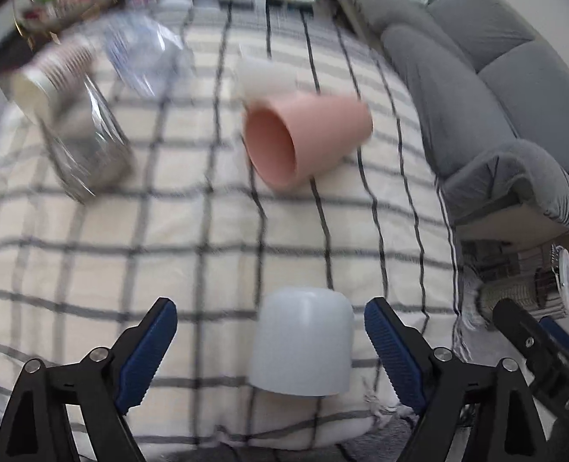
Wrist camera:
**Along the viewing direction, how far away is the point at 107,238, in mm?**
The depth is 178 millimetres.

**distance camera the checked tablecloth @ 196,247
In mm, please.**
About 197 millimetres from the camera.

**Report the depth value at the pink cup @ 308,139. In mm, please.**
Its depth is about 181 millimetres.

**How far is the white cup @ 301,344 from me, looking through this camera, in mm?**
I'd say 142 millimetres.

